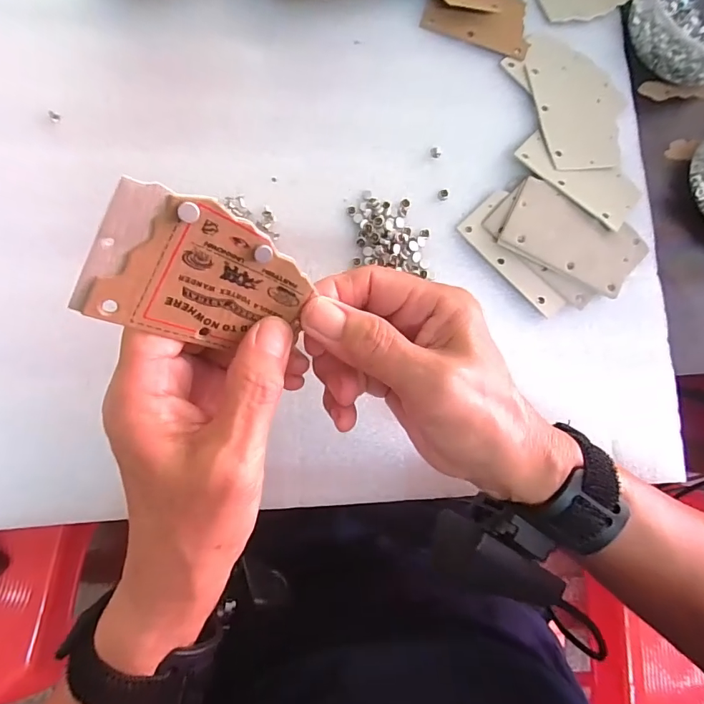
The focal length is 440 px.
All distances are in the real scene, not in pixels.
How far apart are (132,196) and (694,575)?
289mm

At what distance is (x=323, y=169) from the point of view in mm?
297

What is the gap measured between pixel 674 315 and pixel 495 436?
233 millimetres

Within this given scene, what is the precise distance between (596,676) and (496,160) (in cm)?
65.3

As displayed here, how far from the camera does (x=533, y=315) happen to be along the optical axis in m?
0.290

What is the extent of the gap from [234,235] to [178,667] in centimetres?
18.3

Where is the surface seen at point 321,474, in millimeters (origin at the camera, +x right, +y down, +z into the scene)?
(-18, 75, 269)

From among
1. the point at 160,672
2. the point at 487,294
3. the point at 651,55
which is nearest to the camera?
the point at 160,672

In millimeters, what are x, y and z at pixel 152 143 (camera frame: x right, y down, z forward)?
(-131, -138, 292)

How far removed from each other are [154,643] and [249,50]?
355 millimetres

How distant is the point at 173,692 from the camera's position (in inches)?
7.45

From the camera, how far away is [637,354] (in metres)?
0.296

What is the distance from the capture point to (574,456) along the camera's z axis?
20.4 centimetres

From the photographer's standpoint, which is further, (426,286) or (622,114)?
(622,114)

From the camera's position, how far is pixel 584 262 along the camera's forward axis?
286mm

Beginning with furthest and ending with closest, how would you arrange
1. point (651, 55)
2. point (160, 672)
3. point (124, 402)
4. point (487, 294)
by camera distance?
point (651, 55)
point (487, 294)
point (160, 672)
point (124, 402)

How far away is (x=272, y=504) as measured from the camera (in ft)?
0.856

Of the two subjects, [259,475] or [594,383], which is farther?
[594,383]

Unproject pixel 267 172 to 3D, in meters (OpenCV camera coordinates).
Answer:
(-0.056, -0.120, 0.295)

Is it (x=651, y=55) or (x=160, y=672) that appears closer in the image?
(x=160, y=672)

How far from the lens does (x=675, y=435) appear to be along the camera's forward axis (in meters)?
0.288

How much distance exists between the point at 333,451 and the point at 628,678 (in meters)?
0.554

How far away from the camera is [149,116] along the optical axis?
0.294m
